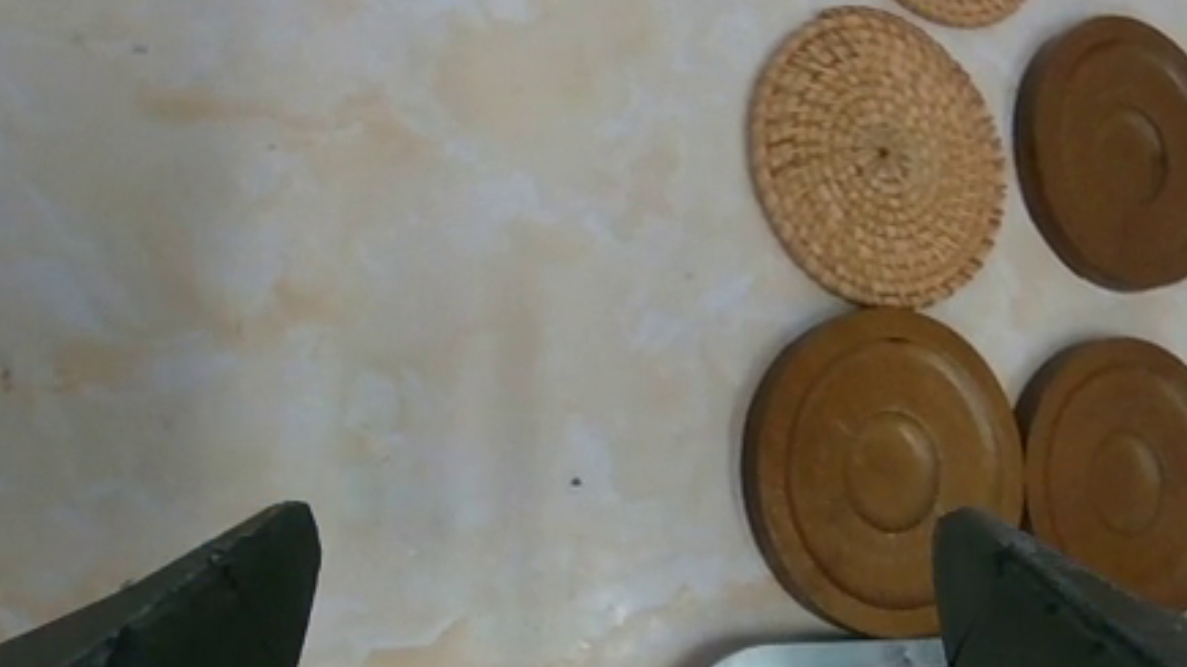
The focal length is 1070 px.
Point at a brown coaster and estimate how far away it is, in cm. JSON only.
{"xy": [880, 431], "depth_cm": 35.5}
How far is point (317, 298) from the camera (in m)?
0.29
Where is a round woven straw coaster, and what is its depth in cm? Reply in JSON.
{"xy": [872, 137], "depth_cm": 36.8}
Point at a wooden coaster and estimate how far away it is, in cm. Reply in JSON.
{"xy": [1123, 140], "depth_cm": 41.8}
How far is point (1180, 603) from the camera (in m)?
0.40
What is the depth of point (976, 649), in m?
0.13
